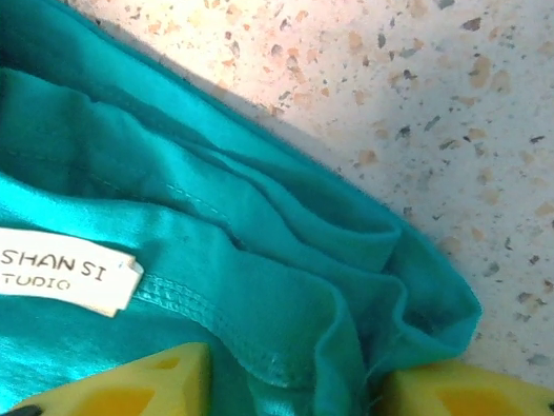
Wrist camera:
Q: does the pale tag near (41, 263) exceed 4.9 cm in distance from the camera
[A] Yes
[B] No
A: [A] Yes
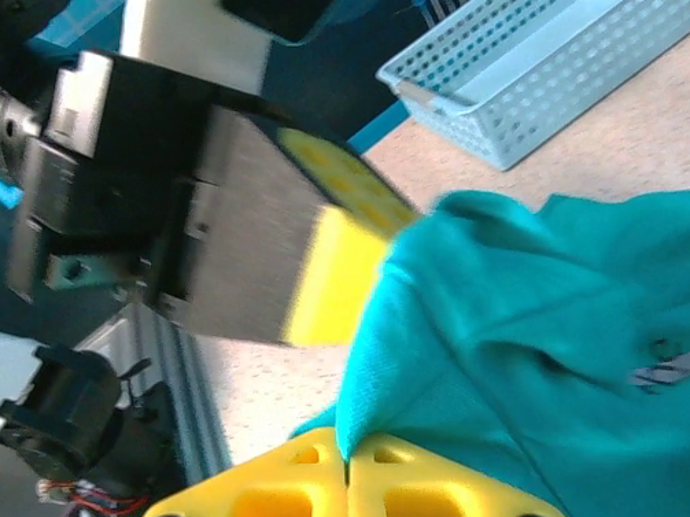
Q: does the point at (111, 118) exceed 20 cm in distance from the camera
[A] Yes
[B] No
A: [B] No
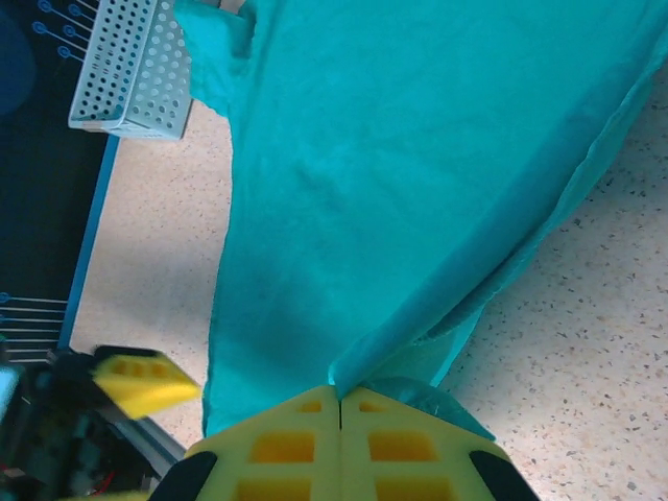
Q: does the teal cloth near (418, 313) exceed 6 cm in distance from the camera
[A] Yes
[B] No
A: [A] Yes
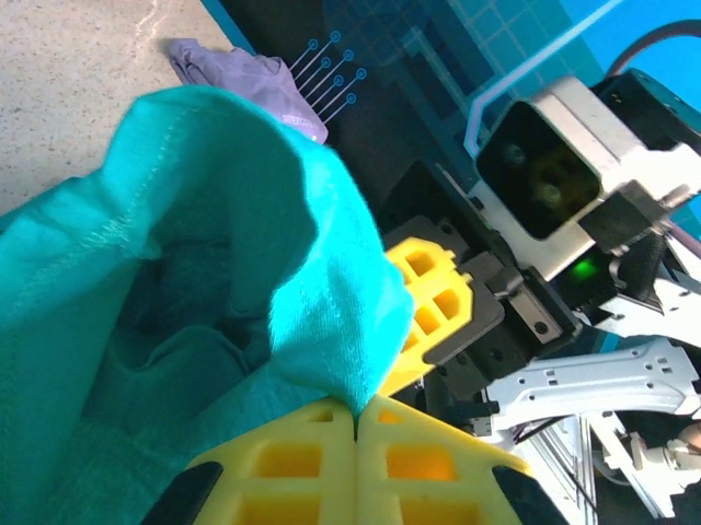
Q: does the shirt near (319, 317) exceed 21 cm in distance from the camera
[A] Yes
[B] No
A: [B] No
